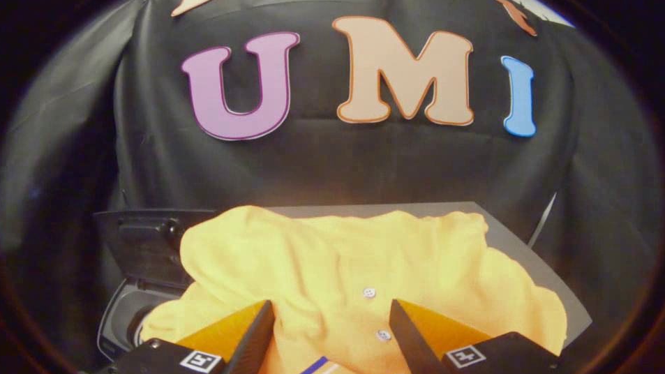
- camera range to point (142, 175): 19.6 inches.
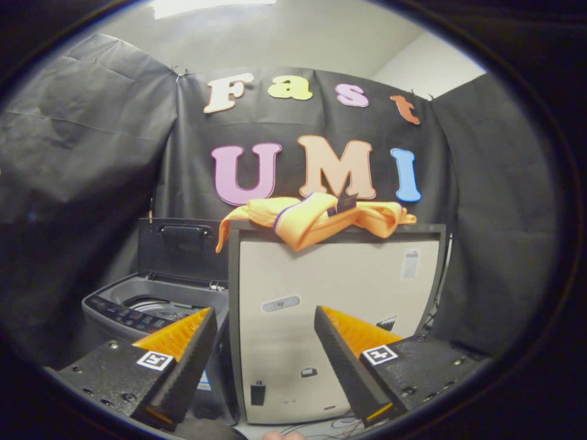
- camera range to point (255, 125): 32.4 inches.
